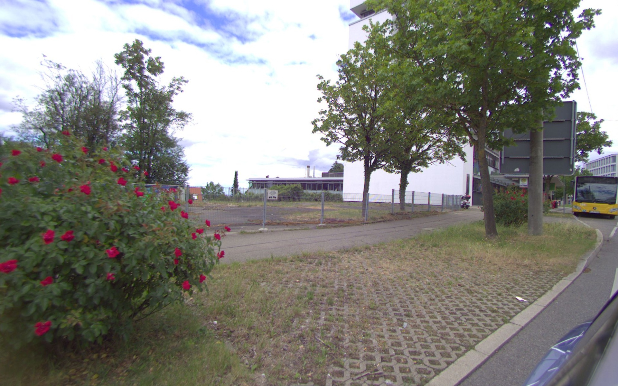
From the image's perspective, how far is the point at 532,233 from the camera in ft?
32.1

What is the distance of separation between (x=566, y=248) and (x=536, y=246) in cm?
68

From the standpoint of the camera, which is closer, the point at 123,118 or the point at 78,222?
the point at 78,222

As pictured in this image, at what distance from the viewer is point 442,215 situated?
56.2ft

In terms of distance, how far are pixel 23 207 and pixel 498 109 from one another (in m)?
11.4

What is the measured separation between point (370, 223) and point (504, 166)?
692cm

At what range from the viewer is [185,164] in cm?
3307

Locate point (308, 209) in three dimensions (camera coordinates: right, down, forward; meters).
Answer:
(0.24, 1.27, 20.79)

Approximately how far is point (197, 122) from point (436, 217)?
27.0m

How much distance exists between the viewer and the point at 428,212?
697 inches

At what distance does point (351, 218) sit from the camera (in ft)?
48.3

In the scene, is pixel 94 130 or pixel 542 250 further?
pixel 94 130

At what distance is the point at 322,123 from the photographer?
16326 millimetres

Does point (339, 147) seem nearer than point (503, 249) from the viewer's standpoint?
No

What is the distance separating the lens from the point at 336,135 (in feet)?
51.1

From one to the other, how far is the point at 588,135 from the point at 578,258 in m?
19.8

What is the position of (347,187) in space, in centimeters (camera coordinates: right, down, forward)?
(502, -22, 3771)

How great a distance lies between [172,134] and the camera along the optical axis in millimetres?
32306

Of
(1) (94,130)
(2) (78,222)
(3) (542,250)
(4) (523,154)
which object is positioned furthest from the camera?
(1) (94,130)

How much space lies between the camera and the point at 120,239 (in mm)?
8245

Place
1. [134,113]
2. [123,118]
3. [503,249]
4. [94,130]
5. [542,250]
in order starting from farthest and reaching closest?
[134,113] > [123,118] > [94,130] > [542,250] > [503,249]

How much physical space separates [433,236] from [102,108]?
26.2 m

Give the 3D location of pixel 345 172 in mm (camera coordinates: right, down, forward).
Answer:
(4846, -1949, 37955)
